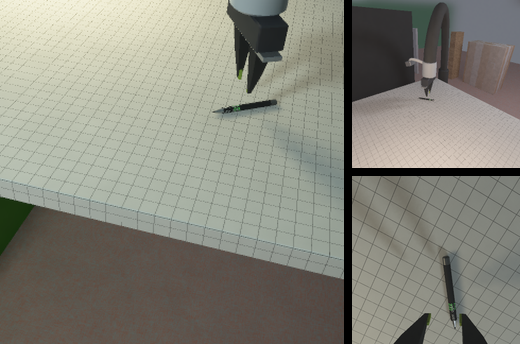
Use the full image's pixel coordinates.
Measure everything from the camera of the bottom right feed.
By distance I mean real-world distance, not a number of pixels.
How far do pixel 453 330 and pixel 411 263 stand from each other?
106 millimetres

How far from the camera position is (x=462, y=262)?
0.184m

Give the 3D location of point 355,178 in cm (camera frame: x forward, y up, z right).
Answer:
(17.7, 8.6, -8.3)

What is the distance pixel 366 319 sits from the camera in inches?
8.85

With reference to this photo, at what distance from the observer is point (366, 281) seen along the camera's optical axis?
20.9 cm

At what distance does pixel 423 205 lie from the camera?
6.84 inches

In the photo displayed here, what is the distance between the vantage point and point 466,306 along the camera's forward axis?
0.199m

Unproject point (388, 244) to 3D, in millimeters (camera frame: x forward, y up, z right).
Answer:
(192, 18, -54)

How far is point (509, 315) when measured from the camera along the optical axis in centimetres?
19.4

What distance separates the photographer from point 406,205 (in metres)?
0.176

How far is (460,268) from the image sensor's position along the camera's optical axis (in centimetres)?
18.7

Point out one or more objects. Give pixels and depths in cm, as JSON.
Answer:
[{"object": "pen", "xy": [449, 289], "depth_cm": 18.7}]
